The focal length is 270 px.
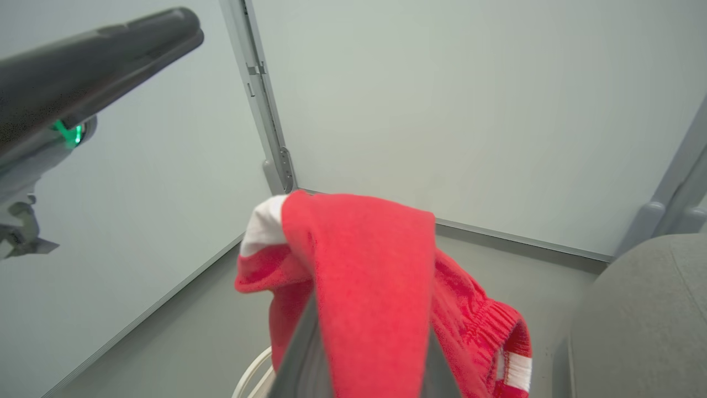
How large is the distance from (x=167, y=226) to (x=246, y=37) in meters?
0.461

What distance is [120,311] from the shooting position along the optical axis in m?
0.519

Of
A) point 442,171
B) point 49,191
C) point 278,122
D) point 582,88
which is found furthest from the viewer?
point 278,122

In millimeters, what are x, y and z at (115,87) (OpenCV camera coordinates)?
(-114, -53, 125)

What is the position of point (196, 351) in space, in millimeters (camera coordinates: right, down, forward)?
(-323, 320, 547)

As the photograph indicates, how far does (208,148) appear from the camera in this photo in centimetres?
60.0

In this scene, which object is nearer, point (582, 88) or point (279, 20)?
point (582, 88)

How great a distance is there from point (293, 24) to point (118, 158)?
471mm

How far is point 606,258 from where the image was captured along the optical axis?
0.549 metres

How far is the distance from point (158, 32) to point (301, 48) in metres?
0.616

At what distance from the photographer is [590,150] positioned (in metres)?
0.484

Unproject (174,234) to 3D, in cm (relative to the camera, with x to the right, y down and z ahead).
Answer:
(-38.6, 8.2, 58.0)

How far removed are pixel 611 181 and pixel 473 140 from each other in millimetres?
257

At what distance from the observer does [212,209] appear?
2.110 ft

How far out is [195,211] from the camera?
60.9 centimetres

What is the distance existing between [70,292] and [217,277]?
317 millimetres

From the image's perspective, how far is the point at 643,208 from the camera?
478 millimetres

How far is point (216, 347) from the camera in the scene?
555 mm

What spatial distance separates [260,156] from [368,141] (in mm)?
289

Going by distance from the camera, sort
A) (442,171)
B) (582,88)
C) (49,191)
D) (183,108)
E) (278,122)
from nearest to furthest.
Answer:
(49,191)
(582,88)
(183,108)
(442,171)
(278,122)

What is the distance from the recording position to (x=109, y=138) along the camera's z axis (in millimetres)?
447

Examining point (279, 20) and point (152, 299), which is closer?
point (152, 299)

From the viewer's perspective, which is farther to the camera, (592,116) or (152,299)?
(152,299)
